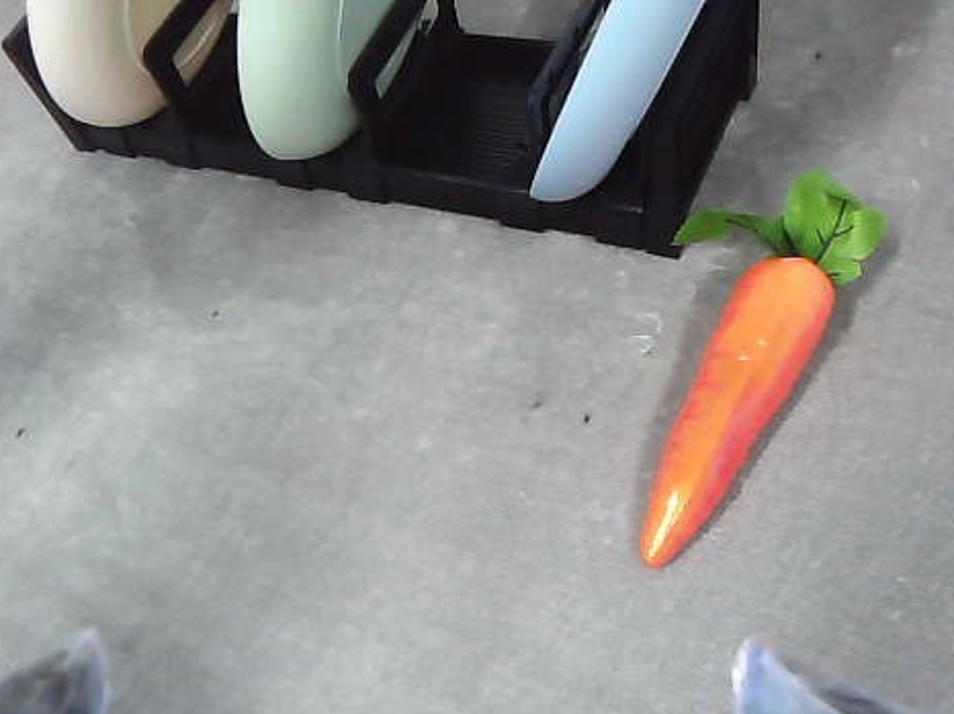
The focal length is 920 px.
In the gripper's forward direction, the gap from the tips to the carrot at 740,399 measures 237 millimeters.
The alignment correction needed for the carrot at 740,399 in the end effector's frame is 124 millimeters right and 27 millimeters down.
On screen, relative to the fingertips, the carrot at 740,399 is higher.
